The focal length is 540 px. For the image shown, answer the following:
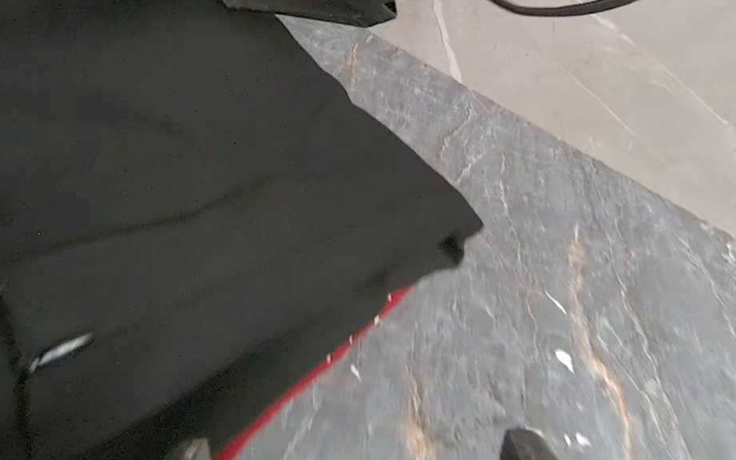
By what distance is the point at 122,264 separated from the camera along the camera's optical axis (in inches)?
6.66

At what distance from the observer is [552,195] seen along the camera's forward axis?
0.373 meters

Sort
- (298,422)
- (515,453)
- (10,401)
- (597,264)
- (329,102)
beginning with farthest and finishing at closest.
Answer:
1. (597,264)
2. (329,102)
3. (298,422)
4. (10,401)
5. (515,453)

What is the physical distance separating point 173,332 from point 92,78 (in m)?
0.110

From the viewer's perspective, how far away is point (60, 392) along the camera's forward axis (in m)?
0.150

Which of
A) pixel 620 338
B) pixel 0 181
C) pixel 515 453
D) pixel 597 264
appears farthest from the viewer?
pixel 597 264

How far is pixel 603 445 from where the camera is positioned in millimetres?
264

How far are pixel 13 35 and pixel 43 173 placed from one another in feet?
0.199

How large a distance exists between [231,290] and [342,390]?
3.42 inches

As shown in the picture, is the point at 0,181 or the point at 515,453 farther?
the point at 0,181

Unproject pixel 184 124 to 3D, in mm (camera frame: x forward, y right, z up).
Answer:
(217, -76, 42)

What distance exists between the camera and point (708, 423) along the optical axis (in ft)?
0.943

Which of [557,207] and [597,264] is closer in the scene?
[597,264]

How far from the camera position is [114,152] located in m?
0.198

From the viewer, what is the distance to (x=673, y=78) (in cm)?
41.1

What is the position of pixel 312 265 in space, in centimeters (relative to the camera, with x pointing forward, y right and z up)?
(19.7, -2.1, -1.1)

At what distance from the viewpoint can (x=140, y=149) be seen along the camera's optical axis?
0.203 meters

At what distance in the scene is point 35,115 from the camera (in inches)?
7.61

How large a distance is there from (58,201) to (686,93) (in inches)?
16.95

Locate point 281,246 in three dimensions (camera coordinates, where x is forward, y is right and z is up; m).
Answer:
(0.195, -0.032, -0.004)

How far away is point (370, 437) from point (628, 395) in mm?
140

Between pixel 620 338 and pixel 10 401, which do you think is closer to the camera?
pixel 10 401

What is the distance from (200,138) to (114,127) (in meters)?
0.032
